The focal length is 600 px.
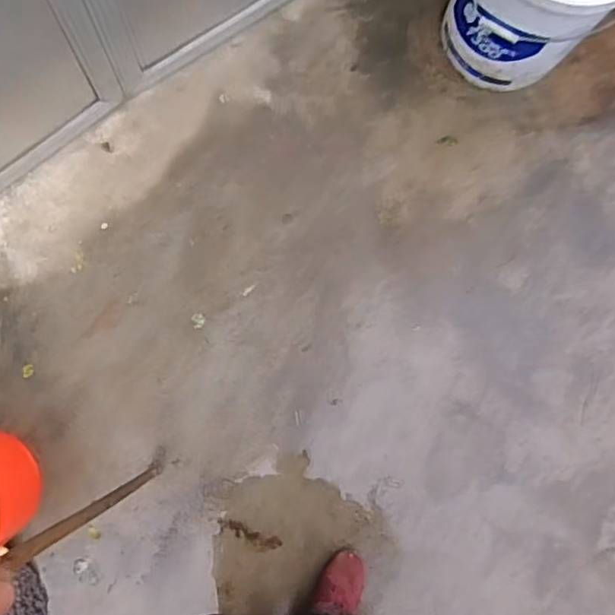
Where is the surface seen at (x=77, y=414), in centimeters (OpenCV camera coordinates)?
(-50.2, 23.4, 123.2)

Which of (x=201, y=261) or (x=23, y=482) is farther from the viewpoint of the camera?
(x=201, y=261)

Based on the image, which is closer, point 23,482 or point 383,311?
point 23,482

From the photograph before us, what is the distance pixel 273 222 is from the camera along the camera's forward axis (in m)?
1.337

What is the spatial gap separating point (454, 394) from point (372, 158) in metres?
0.543

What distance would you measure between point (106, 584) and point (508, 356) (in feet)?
3.196

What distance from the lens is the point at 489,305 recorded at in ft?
4.381

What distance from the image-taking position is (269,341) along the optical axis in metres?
1.299

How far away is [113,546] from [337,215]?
0.860 m

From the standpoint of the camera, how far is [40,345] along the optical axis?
1.246 metres

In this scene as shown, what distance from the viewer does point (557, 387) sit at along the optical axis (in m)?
1.320

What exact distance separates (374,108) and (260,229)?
1.215 ft

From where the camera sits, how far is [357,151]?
1.377m

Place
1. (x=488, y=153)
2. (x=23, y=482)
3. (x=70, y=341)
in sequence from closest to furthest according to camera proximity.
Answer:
1. (x=23, y=482)
2. (x=70, y=341)
3. (x=488, y=153)

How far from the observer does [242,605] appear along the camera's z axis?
1189 mm

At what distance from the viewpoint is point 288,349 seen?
1.297m

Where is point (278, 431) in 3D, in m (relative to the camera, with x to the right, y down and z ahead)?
(-0.068, 0.271, 1.275)

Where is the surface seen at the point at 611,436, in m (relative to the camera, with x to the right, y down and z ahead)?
(0.619, 0.276, 1.313)

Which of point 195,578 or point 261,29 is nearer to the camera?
point 195,578

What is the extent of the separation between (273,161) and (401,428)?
0.644 m

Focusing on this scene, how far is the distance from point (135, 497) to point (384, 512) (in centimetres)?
52.5

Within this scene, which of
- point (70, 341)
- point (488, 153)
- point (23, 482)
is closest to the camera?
point (23, 482)

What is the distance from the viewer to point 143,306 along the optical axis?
4.177ft
